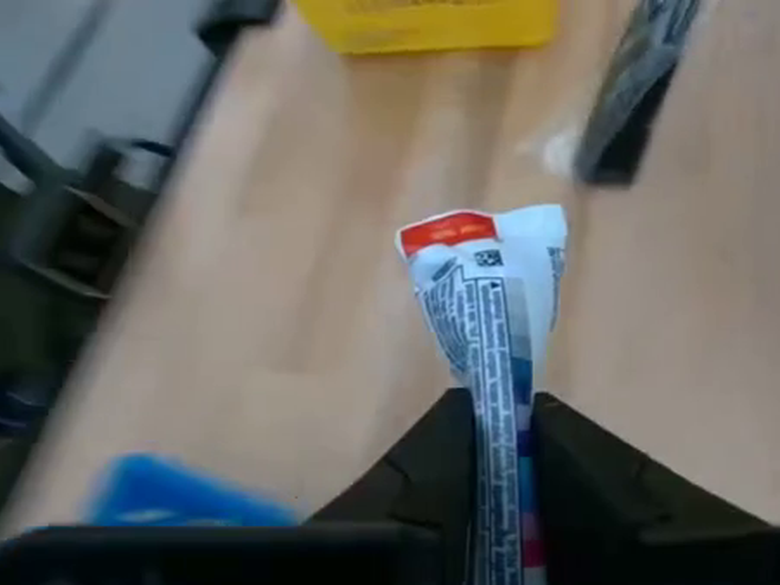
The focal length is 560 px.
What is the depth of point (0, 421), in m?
0.27
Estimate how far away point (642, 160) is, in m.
0.24
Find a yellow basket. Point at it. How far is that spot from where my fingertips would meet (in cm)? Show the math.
Where the fingertips would meet: at (494, 410), depth ≈ 10.9 cm
Yellow basket: at (422, 28), depth ≈ 28.4 cm
Ahead = object depth - fingertip depth = 28.4 - 10.9 = 17.5 cm
Right of the fingertips ≈ -1.9 cm
Down from the fingertips ≈ -16.4 cm
Distance = √(ahead² + right² + down²) = √(17.5² + (-1.9)² + (-16.4)²) = 24.1 cm
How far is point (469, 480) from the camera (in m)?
0.08
